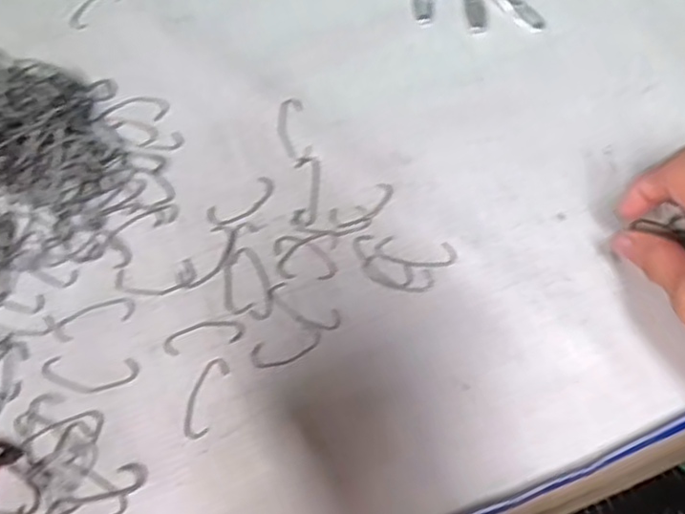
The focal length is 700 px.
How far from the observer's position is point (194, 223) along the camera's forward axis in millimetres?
380

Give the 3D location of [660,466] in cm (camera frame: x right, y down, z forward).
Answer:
(16.7, 11.0, 36.9)

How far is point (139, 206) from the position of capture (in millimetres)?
383

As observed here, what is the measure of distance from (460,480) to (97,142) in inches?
10.40

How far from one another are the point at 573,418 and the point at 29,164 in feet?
1.03

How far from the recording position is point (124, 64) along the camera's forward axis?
1.348ft

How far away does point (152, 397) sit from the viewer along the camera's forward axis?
351mm

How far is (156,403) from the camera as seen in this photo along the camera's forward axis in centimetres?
35.0

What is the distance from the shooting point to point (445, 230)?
0.38 m

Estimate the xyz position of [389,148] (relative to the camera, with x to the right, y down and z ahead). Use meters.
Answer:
(0.026, -0.061, 0.392)

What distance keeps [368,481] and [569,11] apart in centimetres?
29.1

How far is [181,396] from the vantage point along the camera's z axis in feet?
1.15

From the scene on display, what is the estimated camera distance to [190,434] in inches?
13.57

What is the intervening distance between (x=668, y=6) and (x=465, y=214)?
181 millimetres

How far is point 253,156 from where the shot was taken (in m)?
0.39

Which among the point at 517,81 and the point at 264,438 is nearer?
the point at 264,438

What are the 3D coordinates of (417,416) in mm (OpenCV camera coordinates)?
(37, 79, 349)

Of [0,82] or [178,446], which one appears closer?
[178,446]

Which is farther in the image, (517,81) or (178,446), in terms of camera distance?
(517,81)

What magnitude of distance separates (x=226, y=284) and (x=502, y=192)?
0.16 meters

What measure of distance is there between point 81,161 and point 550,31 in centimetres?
27.9
